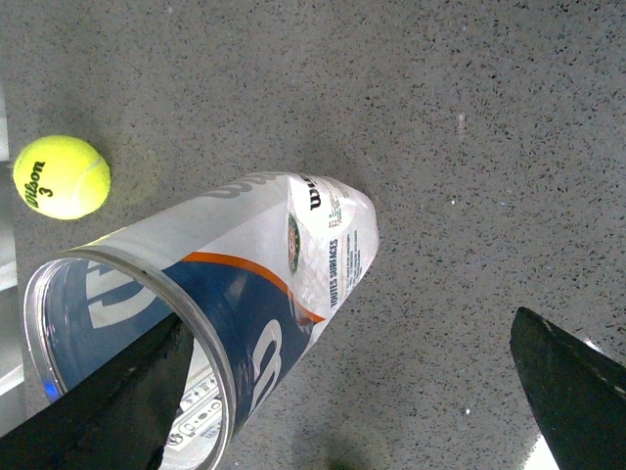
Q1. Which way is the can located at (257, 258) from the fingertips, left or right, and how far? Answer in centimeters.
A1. 2.6 to the left

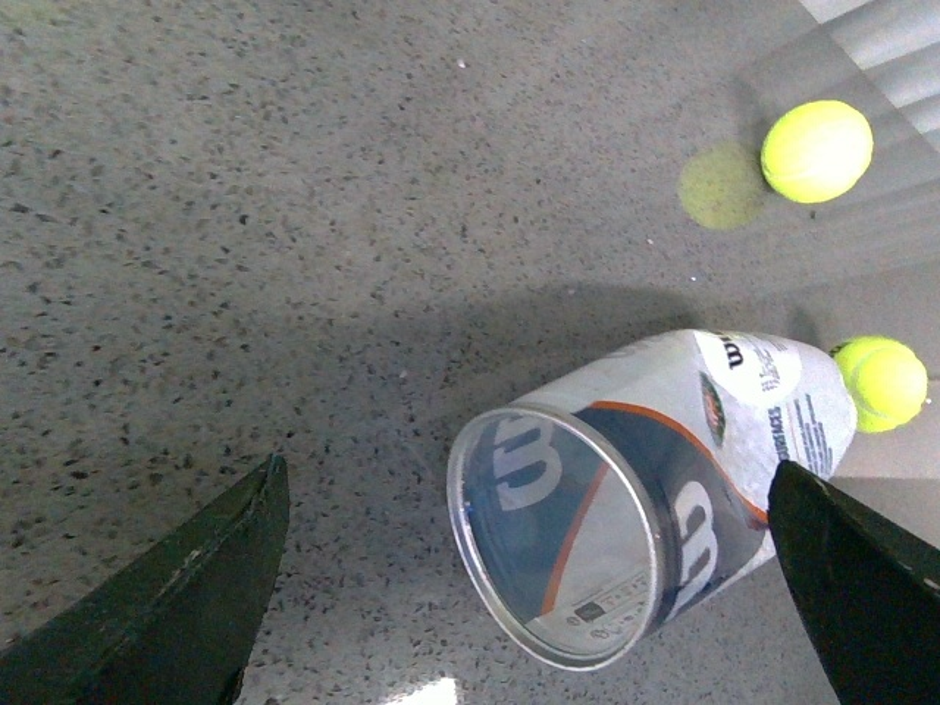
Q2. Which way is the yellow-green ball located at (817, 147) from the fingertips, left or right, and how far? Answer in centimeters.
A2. 22.3 to the right

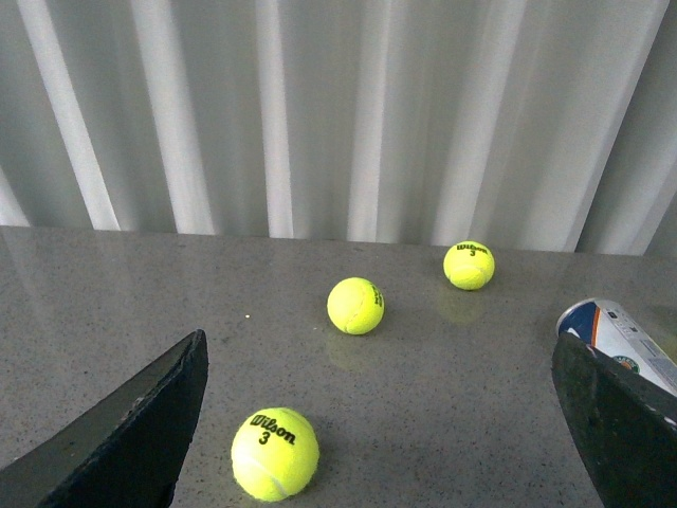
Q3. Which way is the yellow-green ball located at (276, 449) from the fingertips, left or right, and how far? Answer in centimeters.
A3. 5.4 to the left

